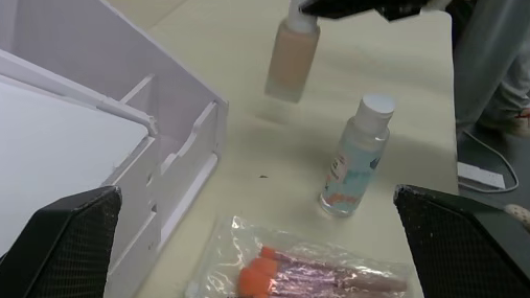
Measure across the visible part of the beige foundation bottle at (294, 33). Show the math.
Real span ≈ 3.5 cm
Opposite edges: (278, 29), (318, 39)
Span in pixels = √((318 - 278)² + (39 - 29)²) = 41 px
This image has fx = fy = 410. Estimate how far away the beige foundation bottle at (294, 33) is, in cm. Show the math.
Distance = focal length · real span / span in pixels = 410 · 3.5 / 41 = 35.0 cm
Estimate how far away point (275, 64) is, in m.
0.36
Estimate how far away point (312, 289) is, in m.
0.27
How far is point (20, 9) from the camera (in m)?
0.32
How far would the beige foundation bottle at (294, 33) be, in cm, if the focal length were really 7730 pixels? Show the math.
Distance = focal length · real span / span in pixels = 7730 · 3.5 / 41 = 659.9 cm
